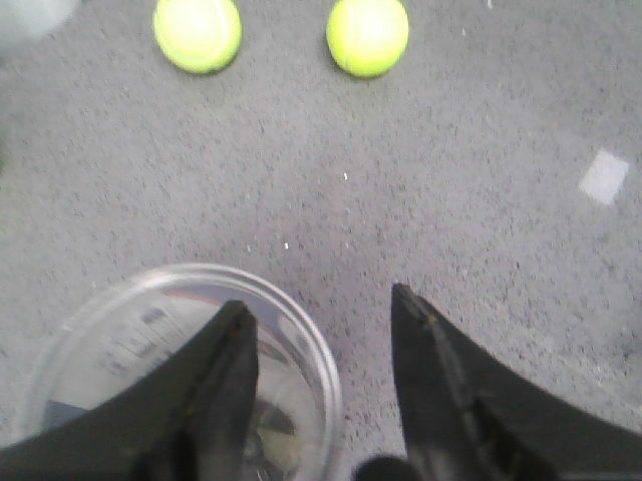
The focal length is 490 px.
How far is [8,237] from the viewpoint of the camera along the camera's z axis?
1.182ft

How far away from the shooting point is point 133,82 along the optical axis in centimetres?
42.2

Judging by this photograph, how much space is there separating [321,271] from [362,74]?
17.2cm

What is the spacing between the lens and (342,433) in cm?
30.9

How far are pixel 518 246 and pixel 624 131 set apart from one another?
150mm

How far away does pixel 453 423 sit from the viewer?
84mm

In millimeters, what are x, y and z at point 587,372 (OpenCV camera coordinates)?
(176, 102, 330)

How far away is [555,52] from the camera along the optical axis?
45.1 cm

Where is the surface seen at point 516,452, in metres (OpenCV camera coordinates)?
(0.025, 0.031, 0.065)

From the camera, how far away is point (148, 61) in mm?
432

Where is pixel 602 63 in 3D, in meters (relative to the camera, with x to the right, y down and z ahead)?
(0.253, -0.140, 0.447)

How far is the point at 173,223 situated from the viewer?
1.209 feet

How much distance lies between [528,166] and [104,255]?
33.2cm

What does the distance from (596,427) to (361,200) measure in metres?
0.317

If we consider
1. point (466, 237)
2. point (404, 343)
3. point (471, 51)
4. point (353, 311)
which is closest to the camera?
point (404, 343)

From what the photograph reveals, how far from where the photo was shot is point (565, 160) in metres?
0.401

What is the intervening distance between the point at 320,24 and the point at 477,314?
0.291 meters

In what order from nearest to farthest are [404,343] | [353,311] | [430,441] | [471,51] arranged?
[430,441] → [404,343] → [353,311] → [471,51]

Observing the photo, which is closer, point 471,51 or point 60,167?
point 60,167

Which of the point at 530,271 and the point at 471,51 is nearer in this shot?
the point at 530,271

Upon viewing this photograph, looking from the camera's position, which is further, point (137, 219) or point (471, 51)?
point (471, 51)

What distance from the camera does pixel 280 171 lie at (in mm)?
390

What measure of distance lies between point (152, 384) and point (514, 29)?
1.570 feet
